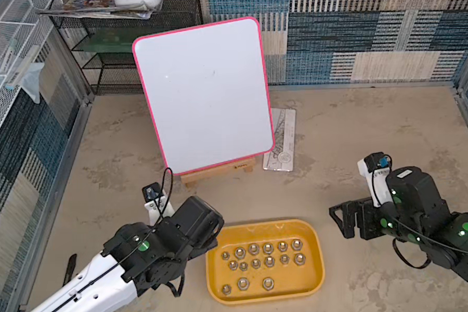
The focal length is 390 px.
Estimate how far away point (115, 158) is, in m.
1.075
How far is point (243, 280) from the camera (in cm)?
85.3
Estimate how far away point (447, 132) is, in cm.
112.8
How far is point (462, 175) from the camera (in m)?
1.027
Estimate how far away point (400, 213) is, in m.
0.619
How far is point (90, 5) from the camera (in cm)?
93.4
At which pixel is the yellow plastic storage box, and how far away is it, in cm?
(269, 260), 87.8 cm
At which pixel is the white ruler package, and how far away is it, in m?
(280, 157), 1.055 m
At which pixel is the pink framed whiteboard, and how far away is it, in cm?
(210, 92), 89.3 cm
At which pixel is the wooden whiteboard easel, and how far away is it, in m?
(253, 165), 1.016 m
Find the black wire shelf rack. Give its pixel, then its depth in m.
(100, 19), 0.814 m
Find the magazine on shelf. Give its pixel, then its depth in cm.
(79, 7), 92.5 cm
